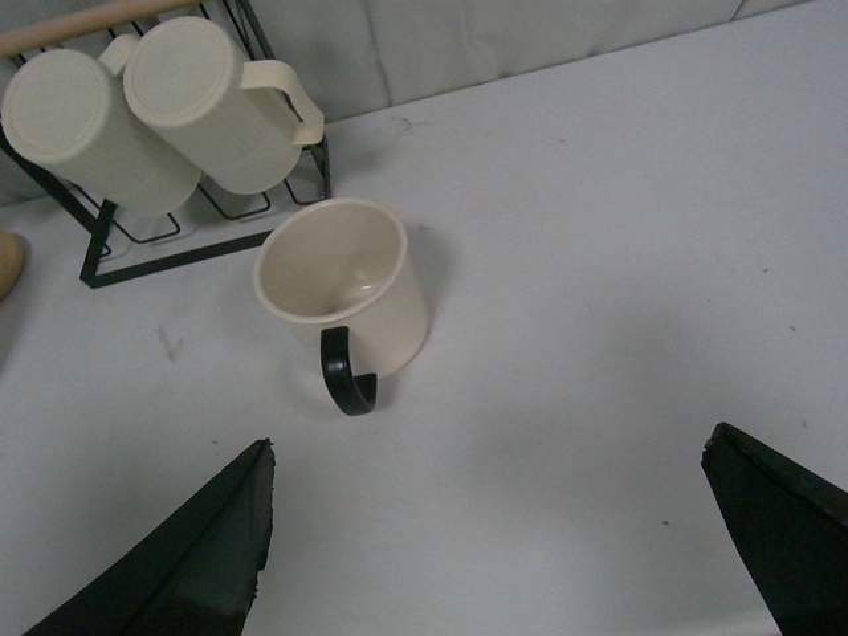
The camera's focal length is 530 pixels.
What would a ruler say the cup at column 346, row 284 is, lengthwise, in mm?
~118 mm.
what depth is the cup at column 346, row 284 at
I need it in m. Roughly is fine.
~0.40 m.
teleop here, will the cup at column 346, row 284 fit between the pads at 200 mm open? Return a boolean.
True
